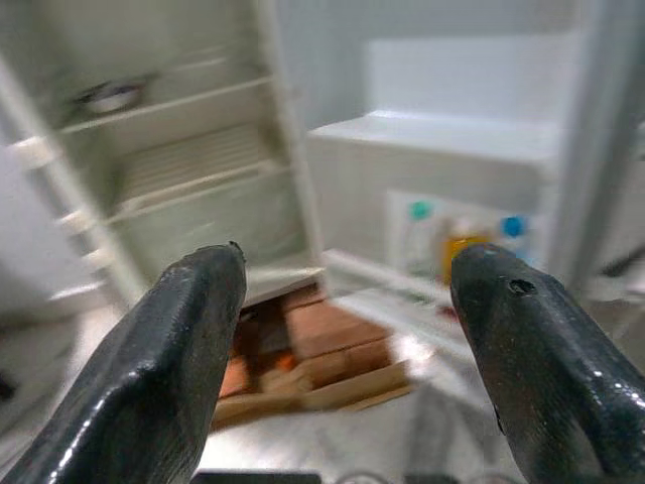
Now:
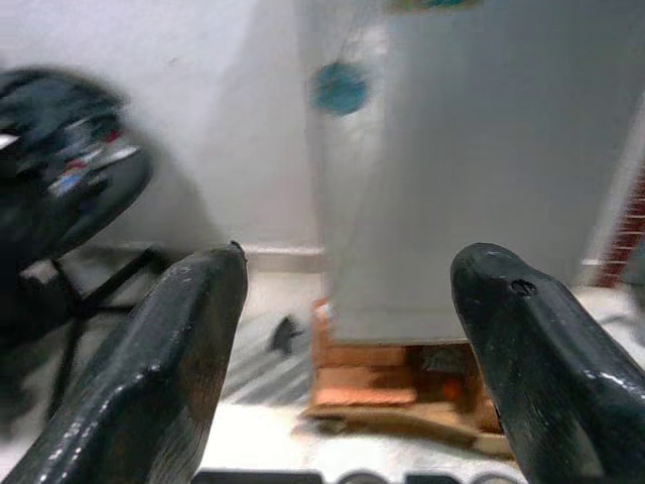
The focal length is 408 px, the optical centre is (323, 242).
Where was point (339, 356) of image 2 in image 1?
hidden
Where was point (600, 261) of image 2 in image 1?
hidden
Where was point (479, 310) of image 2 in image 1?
on the gripper
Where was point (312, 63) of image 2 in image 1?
out of view
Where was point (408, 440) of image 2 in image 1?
[251, 424]
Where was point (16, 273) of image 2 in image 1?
out of view
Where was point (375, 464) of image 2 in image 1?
[223, 459]
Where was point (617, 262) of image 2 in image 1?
hidden
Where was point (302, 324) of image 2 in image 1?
hidden
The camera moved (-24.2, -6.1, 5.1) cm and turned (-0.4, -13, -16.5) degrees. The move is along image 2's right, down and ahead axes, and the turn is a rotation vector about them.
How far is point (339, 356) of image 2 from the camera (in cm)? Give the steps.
In image 1: hidden, so can't triangulate
Depth by eye ≈ 92.9 cm
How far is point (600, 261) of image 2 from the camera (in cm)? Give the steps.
In image 1: hidden, so can't triangulate
Depth by eye ≈ 110.3 cm
